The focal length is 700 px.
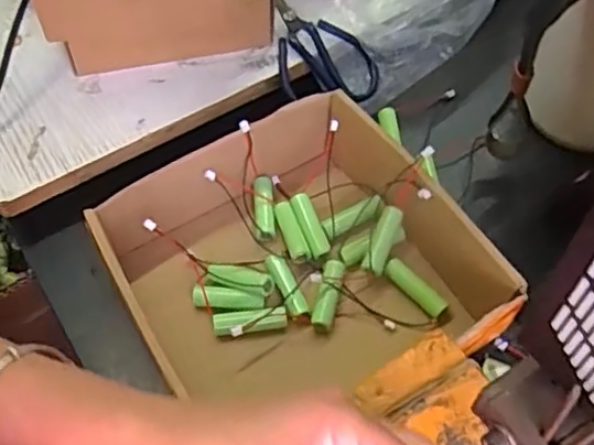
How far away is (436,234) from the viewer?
467mm

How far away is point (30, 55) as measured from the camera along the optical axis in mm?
572

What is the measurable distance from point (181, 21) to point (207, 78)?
0.056 meters

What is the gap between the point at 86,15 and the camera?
486 millimetres

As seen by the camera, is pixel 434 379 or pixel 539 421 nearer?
pixel 539 421

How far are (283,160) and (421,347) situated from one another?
0.698 feet

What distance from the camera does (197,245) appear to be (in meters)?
0.506

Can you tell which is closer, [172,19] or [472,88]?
[172,19]

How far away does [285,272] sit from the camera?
47.3 centimetres

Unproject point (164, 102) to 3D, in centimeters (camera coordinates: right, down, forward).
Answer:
(-10.3, -9.3, 53.6)

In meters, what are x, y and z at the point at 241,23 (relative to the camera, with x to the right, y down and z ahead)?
(-0.043, -0.155, 0.541)

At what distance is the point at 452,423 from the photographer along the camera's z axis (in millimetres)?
337

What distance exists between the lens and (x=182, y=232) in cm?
51.6

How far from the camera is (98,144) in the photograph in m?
0.509

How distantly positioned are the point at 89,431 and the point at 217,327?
0.183 meters

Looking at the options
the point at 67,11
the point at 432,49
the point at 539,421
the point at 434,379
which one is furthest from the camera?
the point at 432,49

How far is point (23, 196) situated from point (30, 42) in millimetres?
163

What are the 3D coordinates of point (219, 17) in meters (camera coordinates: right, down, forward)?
(-0.058, -0.154, 0.521)

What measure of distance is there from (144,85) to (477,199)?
27.3cm

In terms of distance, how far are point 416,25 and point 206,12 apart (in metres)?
0.163

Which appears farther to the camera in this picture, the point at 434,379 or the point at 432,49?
the point at 432,49

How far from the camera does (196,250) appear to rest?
50.6 cm

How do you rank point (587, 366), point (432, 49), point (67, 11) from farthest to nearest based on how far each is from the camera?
point (432, 49), point (67, 11), point (587, 366)
